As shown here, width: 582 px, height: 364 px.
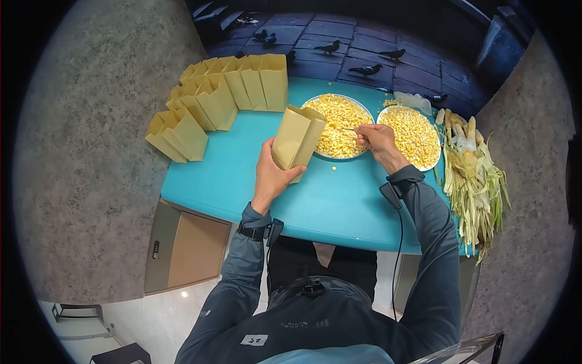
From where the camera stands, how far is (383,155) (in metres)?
0.413

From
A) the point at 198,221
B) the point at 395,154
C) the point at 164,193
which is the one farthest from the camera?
the point at 198,221

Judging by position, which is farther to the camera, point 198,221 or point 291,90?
point 198,221

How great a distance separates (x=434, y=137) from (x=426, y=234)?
0.345m

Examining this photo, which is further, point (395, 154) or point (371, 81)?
point (371, 81)

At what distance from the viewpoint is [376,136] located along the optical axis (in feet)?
1.368

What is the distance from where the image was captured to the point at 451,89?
0.460 metres

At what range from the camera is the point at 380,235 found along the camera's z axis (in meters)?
0.448

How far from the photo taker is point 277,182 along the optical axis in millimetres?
406

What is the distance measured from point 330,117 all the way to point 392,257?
1064 mm

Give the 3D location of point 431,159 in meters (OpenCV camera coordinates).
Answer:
(0.423, -0.072, 0.471)

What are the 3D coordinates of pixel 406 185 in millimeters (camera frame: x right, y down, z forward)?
(247, 6, 370)

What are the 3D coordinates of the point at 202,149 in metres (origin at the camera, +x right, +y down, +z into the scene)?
(-0.312, -0.109, 0.553)

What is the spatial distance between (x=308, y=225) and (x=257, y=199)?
0.153 meters

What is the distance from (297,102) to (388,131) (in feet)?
1.094

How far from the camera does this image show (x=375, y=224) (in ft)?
1.516

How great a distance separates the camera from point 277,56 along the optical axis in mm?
450

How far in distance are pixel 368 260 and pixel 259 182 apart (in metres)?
0.535

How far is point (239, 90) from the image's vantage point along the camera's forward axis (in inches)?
20.45

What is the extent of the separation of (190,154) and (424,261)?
2.354 ft

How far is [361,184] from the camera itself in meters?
0.503

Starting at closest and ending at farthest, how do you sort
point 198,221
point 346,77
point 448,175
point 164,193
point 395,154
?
point 395,154 < point 448,175 < point 164,193 < point 346,77 < point 198,221

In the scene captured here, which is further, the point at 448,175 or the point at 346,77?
the point at 346,77
